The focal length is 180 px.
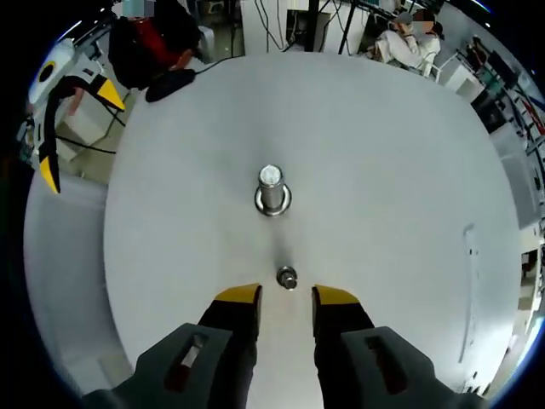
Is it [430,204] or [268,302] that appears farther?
[430,204]

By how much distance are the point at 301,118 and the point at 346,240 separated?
0.556ft

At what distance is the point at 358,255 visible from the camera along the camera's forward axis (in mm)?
178

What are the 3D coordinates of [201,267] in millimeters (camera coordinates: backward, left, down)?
(-171, 83, 63)

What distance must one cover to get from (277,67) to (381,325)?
43.2 centimetres

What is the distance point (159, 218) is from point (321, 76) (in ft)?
1.13

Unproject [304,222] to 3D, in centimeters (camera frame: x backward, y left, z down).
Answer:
(-18.6, -2.6, 1.5)

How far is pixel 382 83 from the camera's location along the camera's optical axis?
0.878 feet

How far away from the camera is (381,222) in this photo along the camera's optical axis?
0.616ft

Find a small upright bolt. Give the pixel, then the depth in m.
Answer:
(287, 276), 0.160 m

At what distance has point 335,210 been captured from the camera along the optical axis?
19.0 centimetres

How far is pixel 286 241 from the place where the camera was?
181 millimetres

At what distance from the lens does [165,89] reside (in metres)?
0.23

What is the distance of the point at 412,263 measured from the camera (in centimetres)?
17.4

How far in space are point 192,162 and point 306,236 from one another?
165 mm

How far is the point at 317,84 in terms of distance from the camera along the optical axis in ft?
0.82

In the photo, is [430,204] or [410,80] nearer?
[430,204]

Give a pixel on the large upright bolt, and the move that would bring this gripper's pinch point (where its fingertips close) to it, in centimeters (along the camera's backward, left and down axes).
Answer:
(272, 192), offset (-1.0, 0.9, -7.4)

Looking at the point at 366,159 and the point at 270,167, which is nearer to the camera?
the point at 270,167
